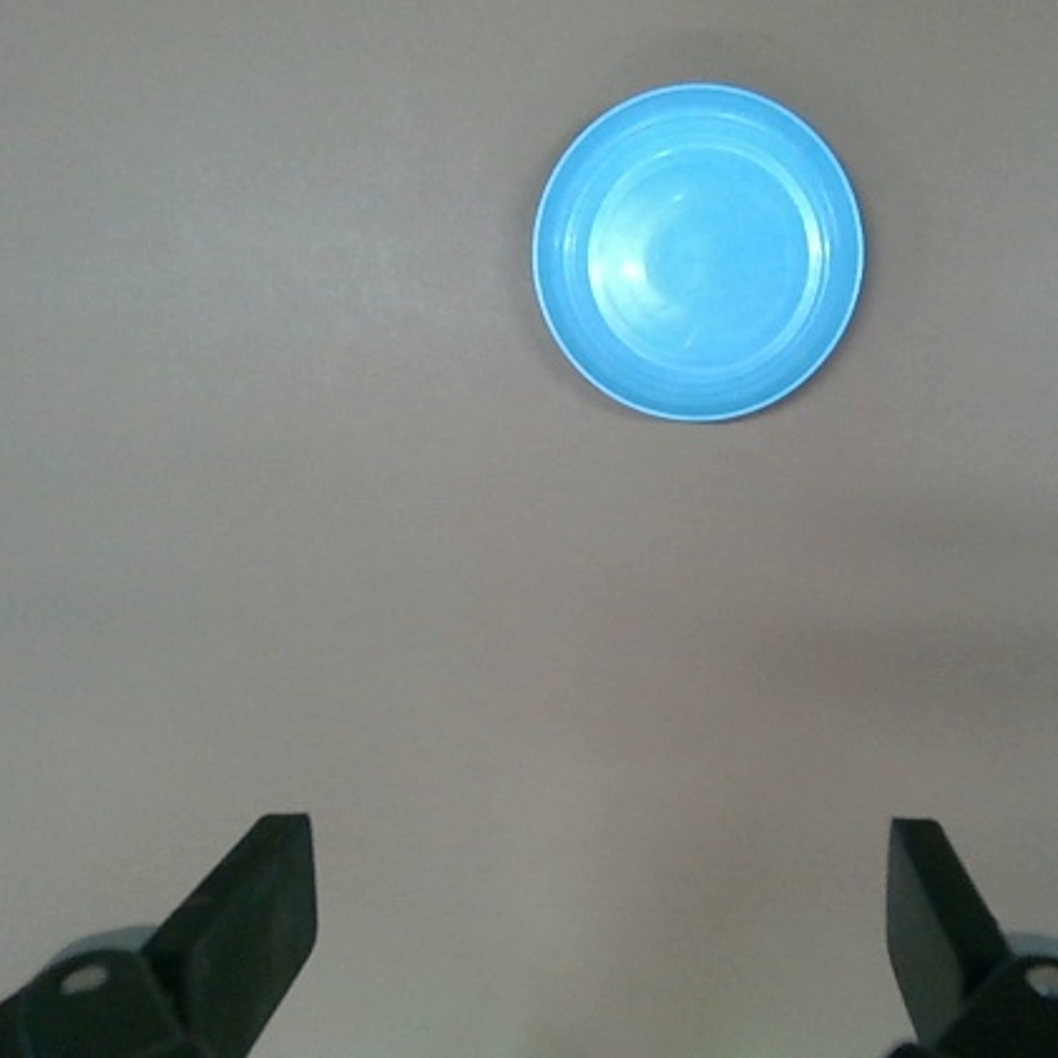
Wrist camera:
[request] What's the minimum gripper opening that fits around the blue plate at (699, 252)?
(A) 20.1 cm
(B) 9.3 cm
(C) 4.3 cm
[reply] (A) 20.1 cm
